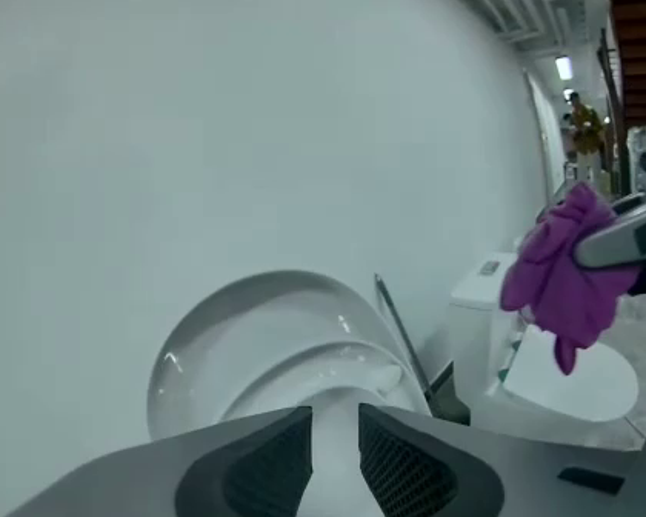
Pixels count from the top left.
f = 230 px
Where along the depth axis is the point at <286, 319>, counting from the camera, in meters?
I'd estimate 0.312 m.
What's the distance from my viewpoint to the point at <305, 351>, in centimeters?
It's about 27.1 cm away.
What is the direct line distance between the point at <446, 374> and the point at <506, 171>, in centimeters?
Just about 146.7 cm.
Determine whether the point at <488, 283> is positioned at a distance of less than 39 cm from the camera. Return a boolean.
false
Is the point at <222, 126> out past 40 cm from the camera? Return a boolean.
true
